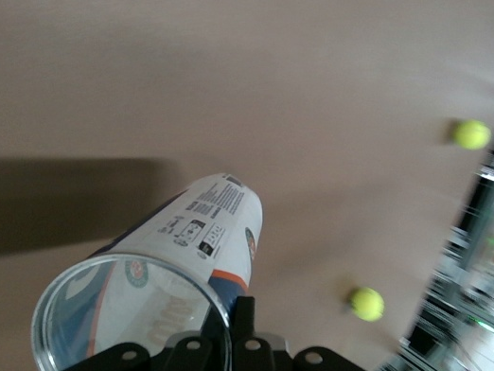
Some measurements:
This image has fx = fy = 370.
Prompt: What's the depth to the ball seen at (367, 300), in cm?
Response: 77.3 centimeters

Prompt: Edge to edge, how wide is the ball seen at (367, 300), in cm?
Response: 6.7 centimeters

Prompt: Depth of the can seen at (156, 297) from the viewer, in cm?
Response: 20.5 centimeters

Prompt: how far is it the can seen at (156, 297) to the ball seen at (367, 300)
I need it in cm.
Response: 66.0 centimeters

